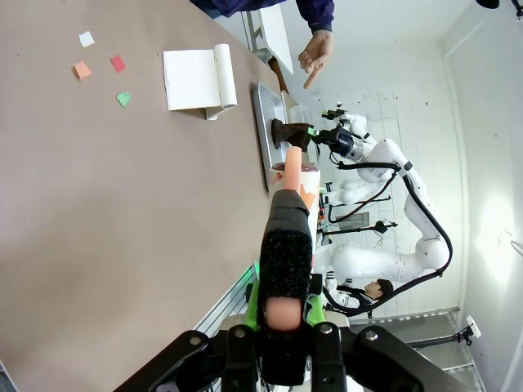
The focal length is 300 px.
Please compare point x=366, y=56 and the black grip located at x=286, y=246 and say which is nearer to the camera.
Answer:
The black grip located at x=286, y=246.
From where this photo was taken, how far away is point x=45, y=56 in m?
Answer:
Approx. 0.21 m.
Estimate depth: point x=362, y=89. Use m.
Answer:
Approx. 3.65 m.
